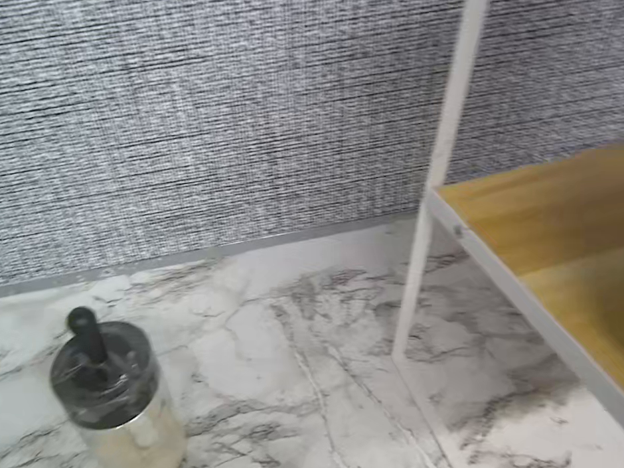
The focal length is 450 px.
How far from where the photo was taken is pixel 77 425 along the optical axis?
232 mm

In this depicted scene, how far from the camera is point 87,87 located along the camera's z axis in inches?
16.11

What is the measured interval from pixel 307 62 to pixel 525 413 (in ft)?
1.139

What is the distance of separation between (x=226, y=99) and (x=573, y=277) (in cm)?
33.5

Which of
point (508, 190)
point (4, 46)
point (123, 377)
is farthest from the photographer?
point (4, 46)

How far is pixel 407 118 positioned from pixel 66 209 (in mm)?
385

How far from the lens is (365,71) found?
48.5 centimetres

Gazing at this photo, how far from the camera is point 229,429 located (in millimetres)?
327

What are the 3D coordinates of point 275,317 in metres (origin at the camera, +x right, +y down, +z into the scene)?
(-0.036, 0.075, 0.412)

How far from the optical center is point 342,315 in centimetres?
41.6

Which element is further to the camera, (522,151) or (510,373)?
(522,151)

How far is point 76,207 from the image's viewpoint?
0.457m

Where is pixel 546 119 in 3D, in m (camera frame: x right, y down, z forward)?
(0.268, -0.121, 0.585)

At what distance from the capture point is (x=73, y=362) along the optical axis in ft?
0.777

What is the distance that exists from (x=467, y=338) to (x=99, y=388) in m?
0.303

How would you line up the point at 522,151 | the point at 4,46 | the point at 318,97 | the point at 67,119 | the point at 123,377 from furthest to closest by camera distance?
1. the point at 522,151
2. the point at 318,97
3. the point at 67,119
4. the point at 4,46
5. the point at 123,377

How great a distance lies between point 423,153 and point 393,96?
0.077m

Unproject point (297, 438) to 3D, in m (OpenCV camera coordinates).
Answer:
(-0.012, 0.145, 0.324)

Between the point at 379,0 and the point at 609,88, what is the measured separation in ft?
1.018

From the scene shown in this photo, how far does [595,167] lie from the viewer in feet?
1.004

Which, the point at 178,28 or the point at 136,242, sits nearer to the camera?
the point at 178,28

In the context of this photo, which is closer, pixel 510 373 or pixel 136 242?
pixel 510 373

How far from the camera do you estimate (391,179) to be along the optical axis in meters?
0.554
